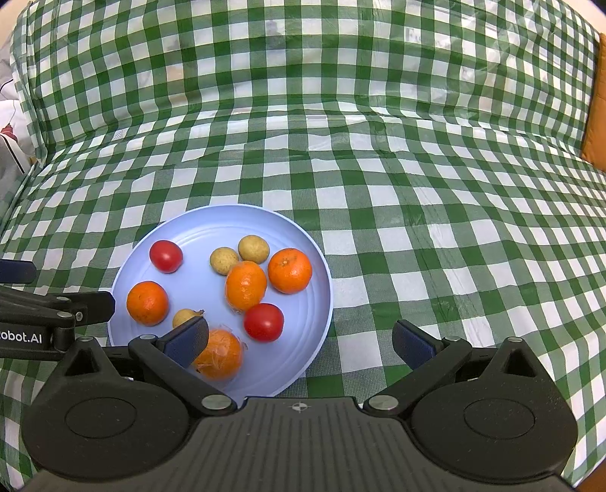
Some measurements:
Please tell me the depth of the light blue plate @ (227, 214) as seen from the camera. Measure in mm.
281 mm
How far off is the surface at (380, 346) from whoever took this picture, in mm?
215 mm
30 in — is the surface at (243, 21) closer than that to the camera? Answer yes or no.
yes
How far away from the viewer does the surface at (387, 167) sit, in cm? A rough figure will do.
35 cm
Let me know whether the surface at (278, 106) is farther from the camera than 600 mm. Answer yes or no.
no
